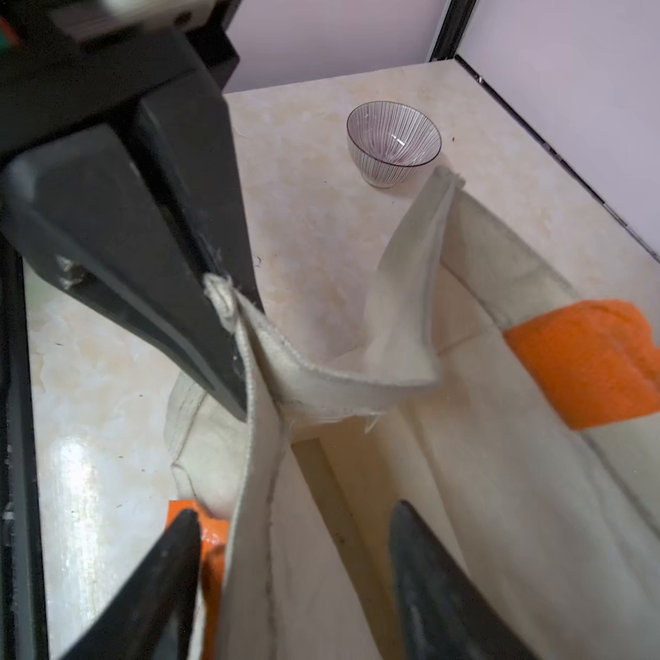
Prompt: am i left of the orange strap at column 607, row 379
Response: yes

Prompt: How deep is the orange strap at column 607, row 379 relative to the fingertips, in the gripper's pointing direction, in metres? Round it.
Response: 0.04 m

